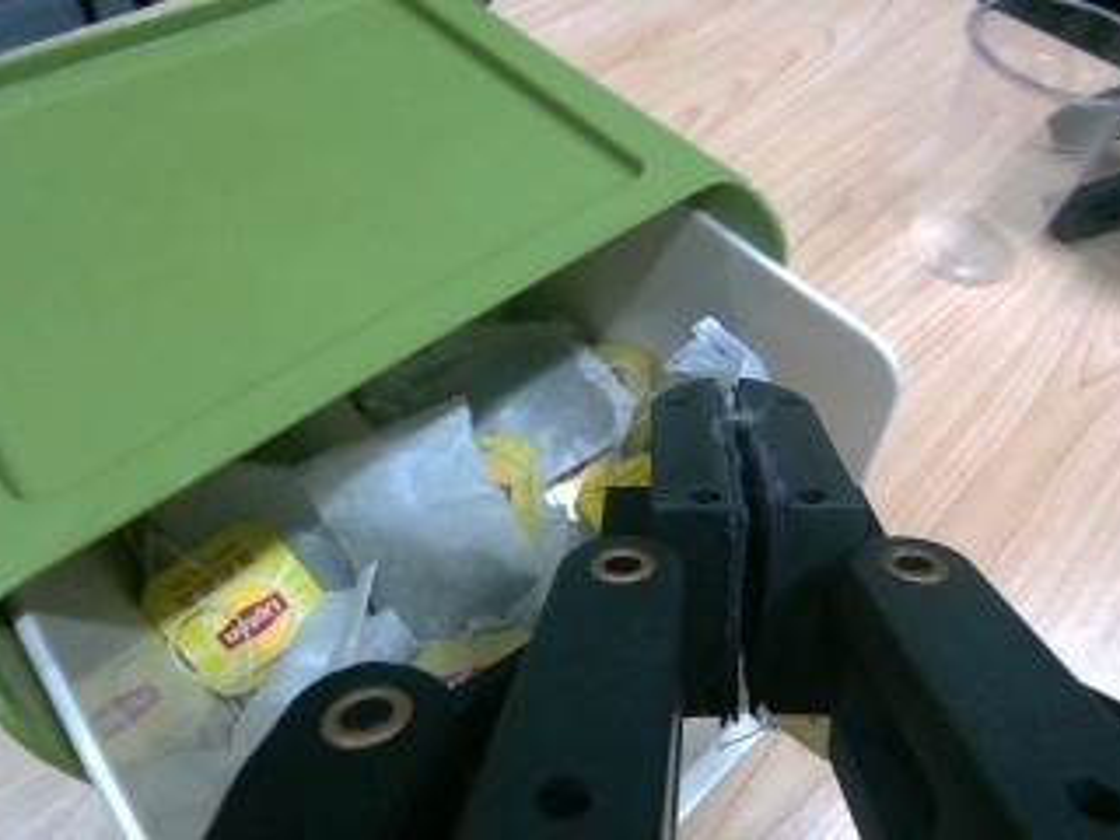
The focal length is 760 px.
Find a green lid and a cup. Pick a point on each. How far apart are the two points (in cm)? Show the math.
Green lid: pixel (243, 187), depth ≈ 14.6 cm
Cup: pixel (995, 197), depth ≈ 28.6 cm
Offset across the image ≈ 21.2 cm
Depth offset = 28.6 - 14.6 = 14.0 cm
Total distance = √(offset across the image² + depth offset²) = √(21.2² + 14.0²) = 25.4 cm
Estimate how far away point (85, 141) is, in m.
0.151
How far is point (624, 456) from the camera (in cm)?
20.0
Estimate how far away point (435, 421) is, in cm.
16.6
